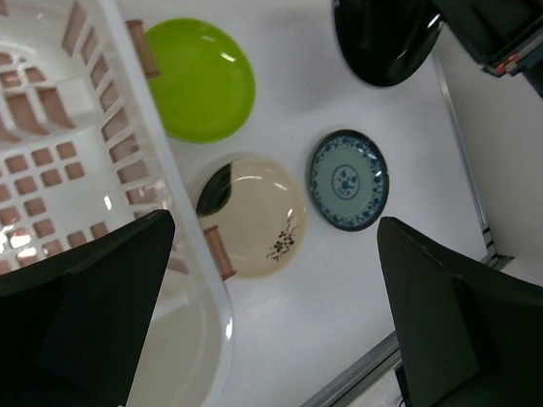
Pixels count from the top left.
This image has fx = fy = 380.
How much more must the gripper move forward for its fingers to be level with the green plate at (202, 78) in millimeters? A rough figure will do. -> 309
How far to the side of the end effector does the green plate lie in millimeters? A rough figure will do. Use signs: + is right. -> -102
